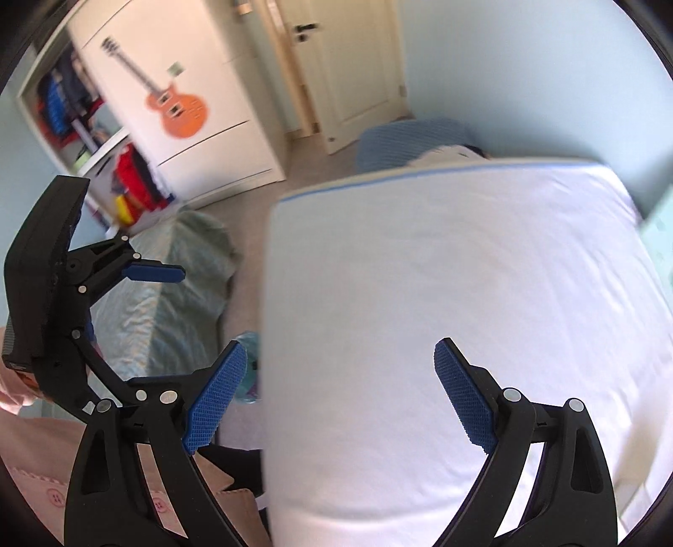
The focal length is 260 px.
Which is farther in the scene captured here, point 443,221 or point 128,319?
point 128,319

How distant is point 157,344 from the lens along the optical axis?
0.714 m

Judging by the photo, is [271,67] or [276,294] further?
[271,67]

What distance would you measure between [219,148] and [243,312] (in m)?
1.045

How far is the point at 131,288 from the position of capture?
799 mm

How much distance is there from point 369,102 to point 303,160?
655 mm

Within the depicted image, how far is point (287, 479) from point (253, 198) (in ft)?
5.502

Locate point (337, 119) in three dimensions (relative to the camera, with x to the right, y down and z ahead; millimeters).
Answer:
(-23, -1045, 1512)

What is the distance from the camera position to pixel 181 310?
875mm

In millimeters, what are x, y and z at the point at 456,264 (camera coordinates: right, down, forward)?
(127, -12, 263)

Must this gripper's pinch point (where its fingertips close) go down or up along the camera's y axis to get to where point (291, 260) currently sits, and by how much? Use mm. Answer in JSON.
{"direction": "up", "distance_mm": 54}

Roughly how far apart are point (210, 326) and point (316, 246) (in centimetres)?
95.7

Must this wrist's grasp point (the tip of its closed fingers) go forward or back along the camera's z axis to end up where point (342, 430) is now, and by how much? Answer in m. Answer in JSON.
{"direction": "forward", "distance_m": 0.074}

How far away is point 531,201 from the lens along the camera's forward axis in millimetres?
282

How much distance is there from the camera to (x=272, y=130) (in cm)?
149.6

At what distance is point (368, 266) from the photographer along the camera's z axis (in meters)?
0.284

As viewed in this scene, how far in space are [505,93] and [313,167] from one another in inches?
51.97

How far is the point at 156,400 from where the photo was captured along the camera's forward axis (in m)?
0.062

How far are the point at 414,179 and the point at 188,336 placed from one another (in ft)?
3.165

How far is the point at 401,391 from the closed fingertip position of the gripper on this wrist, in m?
0.120

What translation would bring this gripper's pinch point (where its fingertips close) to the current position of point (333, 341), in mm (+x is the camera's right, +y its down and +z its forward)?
(-8, 30, 120)

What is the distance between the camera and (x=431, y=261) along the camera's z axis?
27.1 cm

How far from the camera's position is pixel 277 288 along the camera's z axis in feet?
0.968

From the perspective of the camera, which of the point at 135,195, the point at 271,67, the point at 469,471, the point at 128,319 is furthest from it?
the point at 135,195

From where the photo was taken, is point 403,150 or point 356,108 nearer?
point 403,150

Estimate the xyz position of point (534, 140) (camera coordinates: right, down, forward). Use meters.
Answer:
(0.568, -0.392, 0.516)

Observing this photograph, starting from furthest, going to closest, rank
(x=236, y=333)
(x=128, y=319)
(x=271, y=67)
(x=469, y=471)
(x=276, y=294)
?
(x=271, y=67)
(x=236, y=333)
(x=128, y=319)
(x=276, y=294)
(x=469, y=471)
